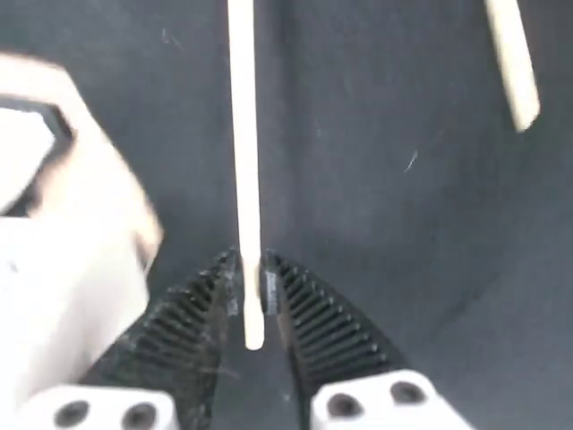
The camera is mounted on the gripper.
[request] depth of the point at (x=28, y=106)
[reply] 133 mm
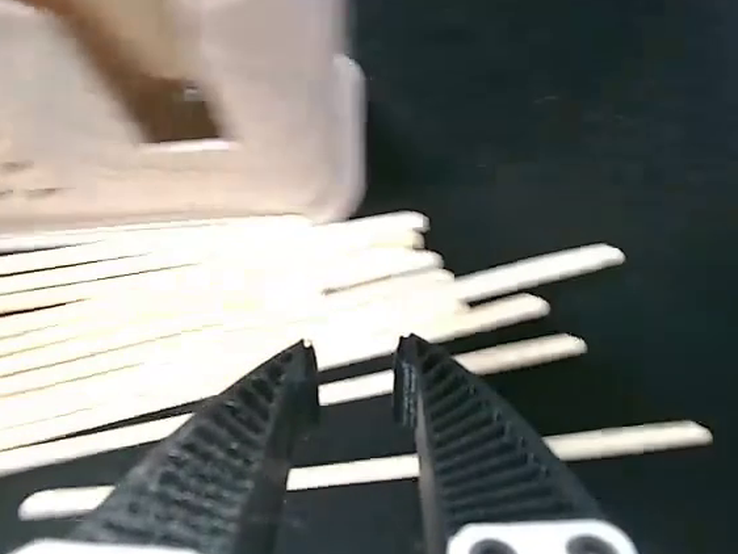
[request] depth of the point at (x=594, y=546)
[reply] 80 mm
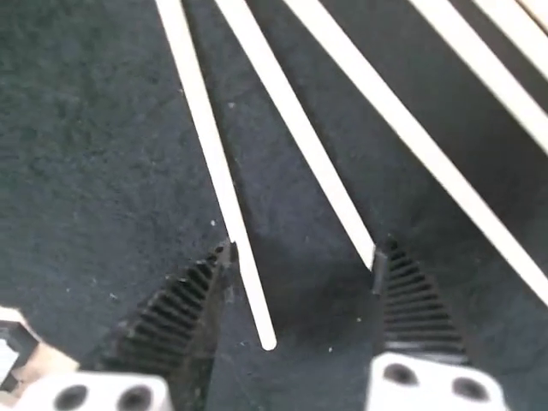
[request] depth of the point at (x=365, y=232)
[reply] 132 mm
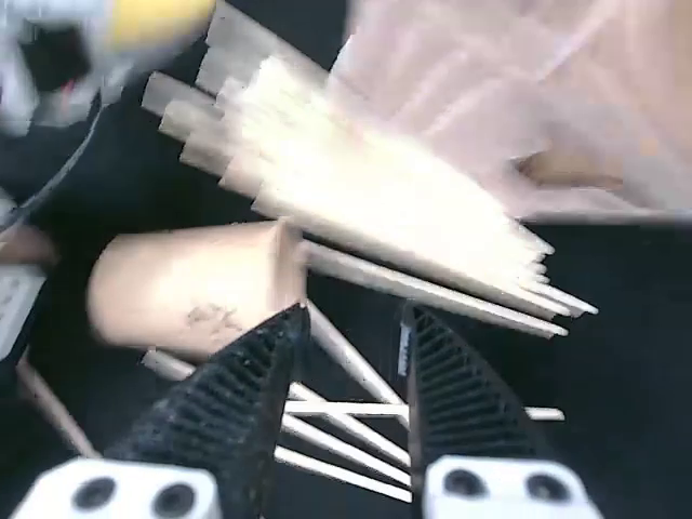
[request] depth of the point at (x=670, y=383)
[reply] 309 mm
